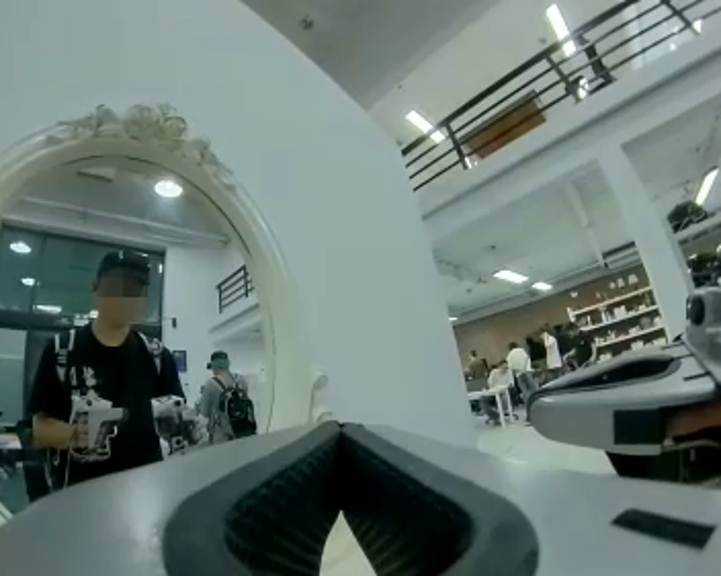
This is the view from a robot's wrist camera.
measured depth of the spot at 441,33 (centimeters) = 331.8
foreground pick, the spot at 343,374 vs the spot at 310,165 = spot at 343,374
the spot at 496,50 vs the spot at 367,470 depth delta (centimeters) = 373.1
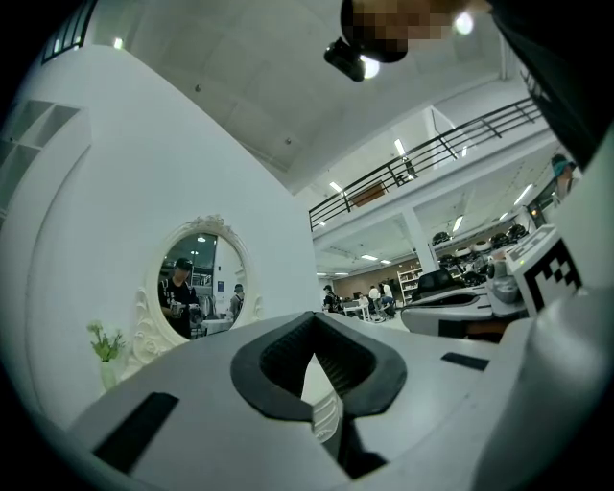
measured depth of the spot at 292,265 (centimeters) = 108.3
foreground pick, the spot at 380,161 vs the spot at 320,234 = spot at 320,234
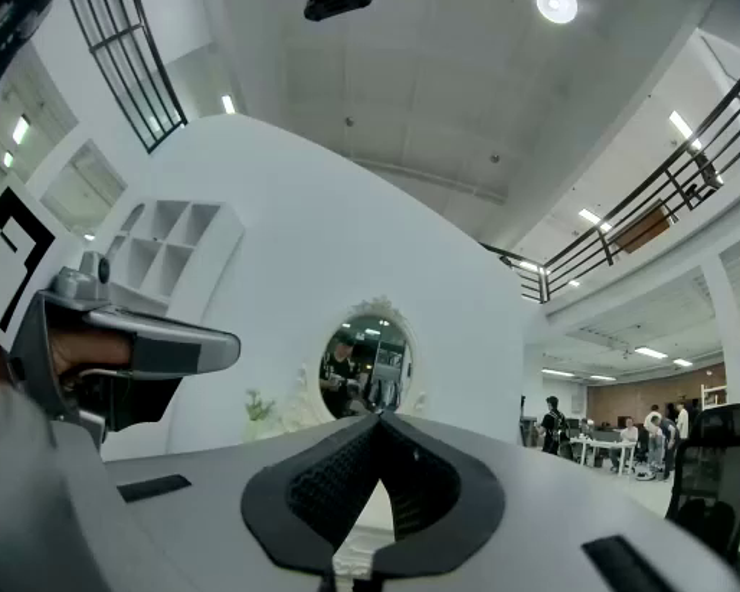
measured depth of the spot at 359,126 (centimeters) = 404.8
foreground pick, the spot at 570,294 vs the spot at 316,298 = spot at 316,298
